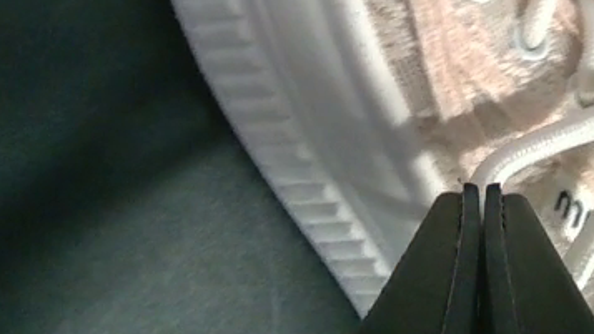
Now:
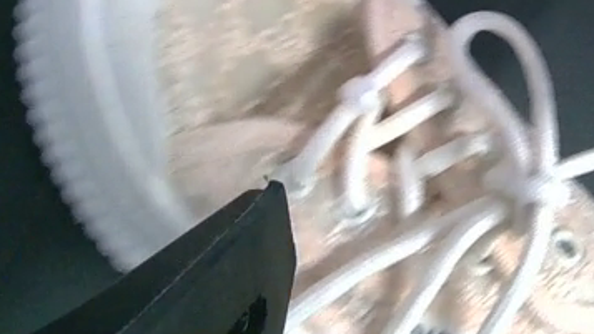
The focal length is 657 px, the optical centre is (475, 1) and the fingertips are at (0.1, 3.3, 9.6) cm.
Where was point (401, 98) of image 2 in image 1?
out of view
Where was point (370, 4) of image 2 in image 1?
out of view
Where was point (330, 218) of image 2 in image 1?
[506, 40]
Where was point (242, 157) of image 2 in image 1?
out of view
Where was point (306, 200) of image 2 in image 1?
[486, 6]
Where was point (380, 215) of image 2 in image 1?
[552, 59]
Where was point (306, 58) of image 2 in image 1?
out of view
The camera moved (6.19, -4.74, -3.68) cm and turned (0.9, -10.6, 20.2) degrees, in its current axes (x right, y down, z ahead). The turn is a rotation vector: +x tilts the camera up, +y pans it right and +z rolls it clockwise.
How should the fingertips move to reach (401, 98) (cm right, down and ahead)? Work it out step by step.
Match in image 1: out of view, so can't triangulate
Depth: about 16.6 cm
Right of the camera = (x - centre x) * depth / focal length = (401 - 475) * 16.6 / 657 = -1.9 cm
Down from the camera = (y - centre y) * depth / focal length = (98 - 1) * 16.6 / 657 = 2.5 cm
From the fingertips = (right, down, depth) - fingertips = (-1.9, 2.5, 16.6) - (0.1, 3.3, 9.6) = (-2.0, -0.8, 7.0) cm
Between the fingers? no
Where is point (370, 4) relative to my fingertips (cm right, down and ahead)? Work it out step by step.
Match in image 1: out of view, so can't triangulate
Depth: about 17.4 cm
Right of the camera = (x - centre x) * depth / focal length = (370 - 475) * 17.4 / 657 = -2.8 cm
Down from the camera = (y - centre y) * depth / focal length = (4 - 1) * 17.4 / 657 = 0.1 cm
From the fingertips = (right, down, depth) - fingertips = (-2.8, 0.1, 17.4) - (0.1, 3.3, 9.6) = (-2.9, -3.2, 7.8) cm
Between the fingers? no
